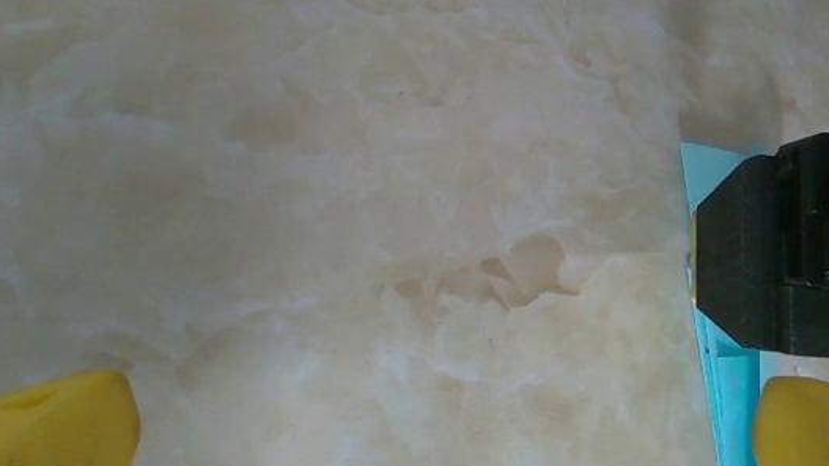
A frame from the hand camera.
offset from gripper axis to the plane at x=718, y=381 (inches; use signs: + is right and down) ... [5, 5]
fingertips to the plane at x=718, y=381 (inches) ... 9
